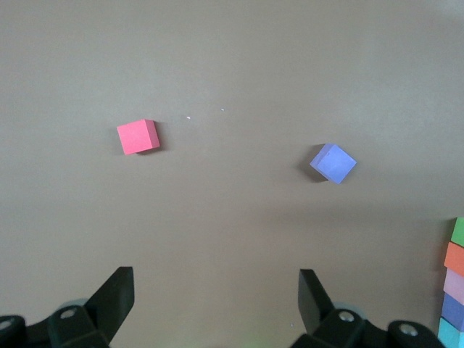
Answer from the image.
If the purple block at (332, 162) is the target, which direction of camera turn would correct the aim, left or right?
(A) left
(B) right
(B) right
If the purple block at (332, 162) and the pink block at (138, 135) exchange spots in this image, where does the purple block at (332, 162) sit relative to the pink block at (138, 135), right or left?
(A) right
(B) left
(B) left
